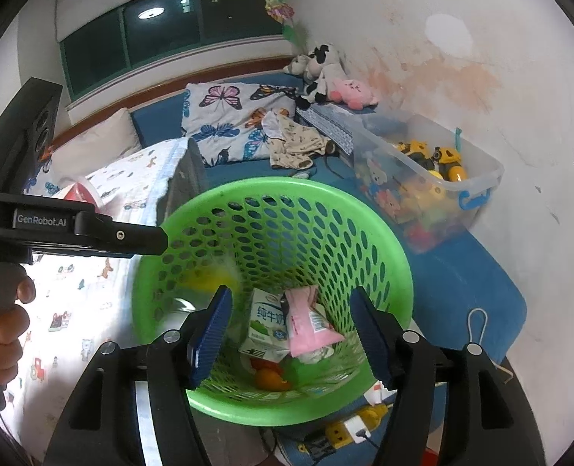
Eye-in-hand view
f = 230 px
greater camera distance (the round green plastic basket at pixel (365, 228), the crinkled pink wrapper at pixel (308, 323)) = the crinkled pink wrapper
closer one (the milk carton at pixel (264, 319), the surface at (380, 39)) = the milk carton at pixel (264, 319)
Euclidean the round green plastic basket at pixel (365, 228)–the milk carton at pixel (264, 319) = 19 cm
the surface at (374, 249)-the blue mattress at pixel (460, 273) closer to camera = the surface at (374, 249)
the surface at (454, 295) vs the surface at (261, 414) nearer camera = the surface at (261, 414)
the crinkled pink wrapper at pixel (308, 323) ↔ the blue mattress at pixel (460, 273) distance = 46 cm
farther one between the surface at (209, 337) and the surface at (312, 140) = the surface at (312, 140)
